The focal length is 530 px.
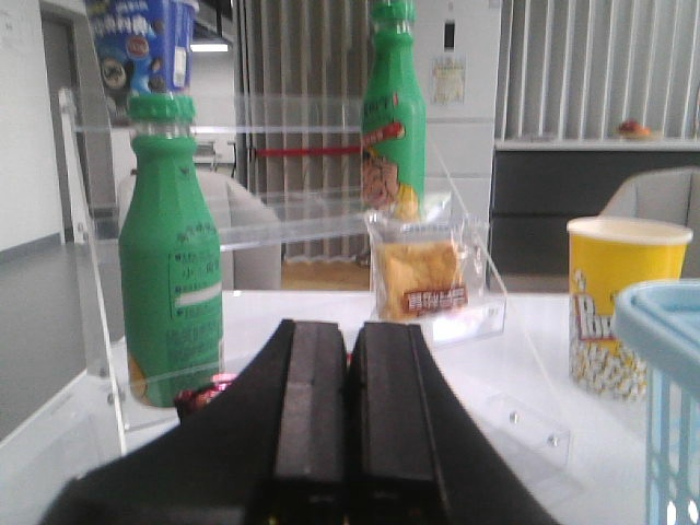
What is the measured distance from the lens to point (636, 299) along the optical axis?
320 mm

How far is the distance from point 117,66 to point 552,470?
50.5 cm

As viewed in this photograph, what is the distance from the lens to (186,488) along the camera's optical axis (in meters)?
0.063

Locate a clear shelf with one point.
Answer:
(481, 312)

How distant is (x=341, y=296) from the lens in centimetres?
92.8

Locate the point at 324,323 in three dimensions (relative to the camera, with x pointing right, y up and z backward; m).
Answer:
(-0.006, -0.018, -0.114)

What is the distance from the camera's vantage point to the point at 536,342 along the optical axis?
2.417 ft

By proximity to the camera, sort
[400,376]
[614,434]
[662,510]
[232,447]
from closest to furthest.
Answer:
[232,447], [400,376], [662,510], [614,434]

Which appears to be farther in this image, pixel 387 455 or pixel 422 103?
pixel 422 103

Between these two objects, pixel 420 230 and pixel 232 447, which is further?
pixel 420 230

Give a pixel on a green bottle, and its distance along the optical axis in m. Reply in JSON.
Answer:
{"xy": [171, 264], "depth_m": 0.345}

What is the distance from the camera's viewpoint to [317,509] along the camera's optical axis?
0.231ft

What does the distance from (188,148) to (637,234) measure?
0.508 m

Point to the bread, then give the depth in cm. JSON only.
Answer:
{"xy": [421, 277], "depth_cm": 48.4}

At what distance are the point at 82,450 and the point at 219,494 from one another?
509mm

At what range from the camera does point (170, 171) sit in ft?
1.137

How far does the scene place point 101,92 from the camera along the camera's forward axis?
45.5cm

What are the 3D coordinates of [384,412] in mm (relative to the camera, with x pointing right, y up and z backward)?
(5, -27, -82)

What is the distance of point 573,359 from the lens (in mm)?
615

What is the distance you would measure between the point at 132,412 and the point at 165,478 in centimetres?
32.5
